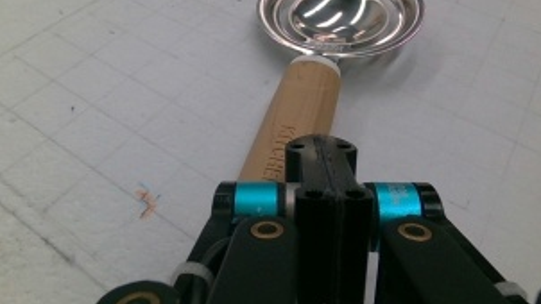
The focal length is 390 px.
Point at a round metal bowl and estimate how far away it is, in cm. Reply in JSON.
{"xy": [341, 9], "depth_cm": 19.1}
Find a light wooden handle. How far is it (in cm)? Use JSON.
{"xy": [300, 117], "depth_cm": 11.9}
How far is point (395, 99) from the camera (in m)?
0.159
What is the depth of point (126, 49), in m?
0.171
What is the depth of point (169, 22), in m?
0.184
